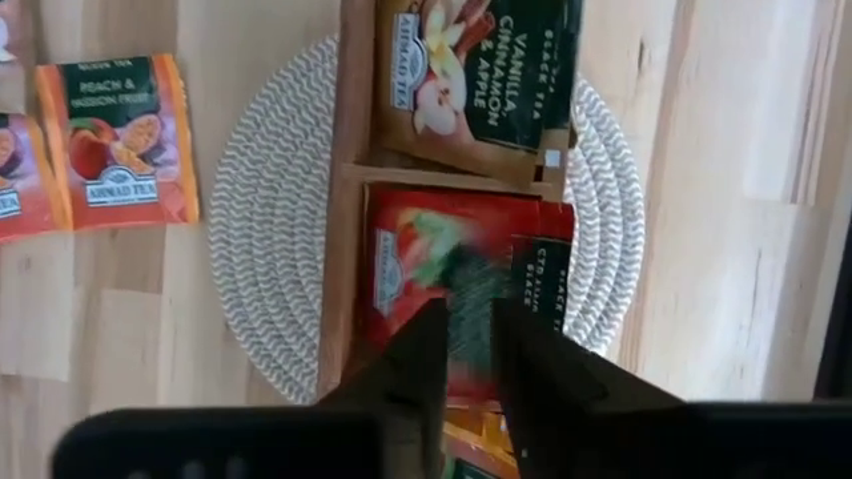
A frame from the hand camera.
Would the tool's pointing direction hit within 31 millimetres of the wooden tray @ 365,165? no
How far are the tips of the gripper jaws from the dark label @ 111,87? Measure in mm. A rough figure will do. Say it as you would aloud. one hundred ninety-eight millimetres
How far should I advance the hand so its fingertips are level with the wooden tray? Measure in mm. A rough figure will do. Say it as you would aloud. fifty-one millimetres
